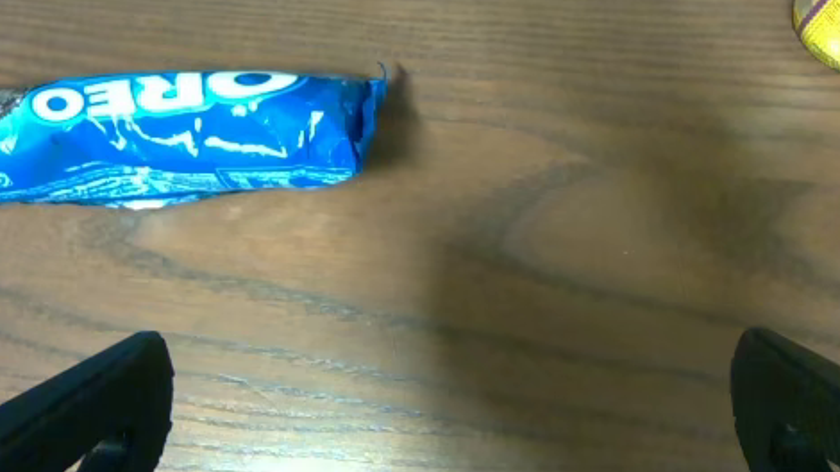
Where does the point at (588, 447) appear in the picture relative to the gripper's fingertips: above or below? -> below
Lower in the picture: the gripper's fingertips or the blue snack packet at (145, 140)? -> the gripper's fingertips
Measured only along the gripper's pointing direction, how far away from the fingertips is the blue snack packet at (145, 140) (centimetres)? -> 9.7 centimetres
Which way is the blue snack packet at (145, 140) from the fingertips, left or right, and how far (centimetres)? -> 9.5 centimetres left
